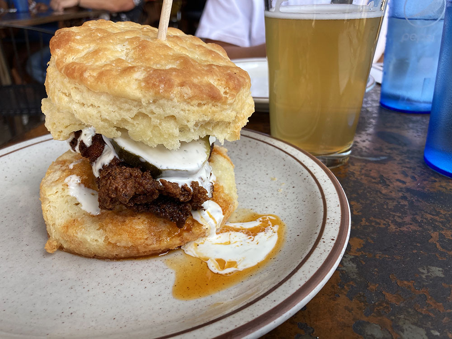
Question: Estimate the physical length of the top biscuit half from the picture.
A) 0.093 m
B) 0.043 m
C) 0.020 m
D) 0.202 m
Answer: A

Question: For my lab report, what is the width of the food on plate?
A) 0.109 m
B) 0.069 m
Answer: A

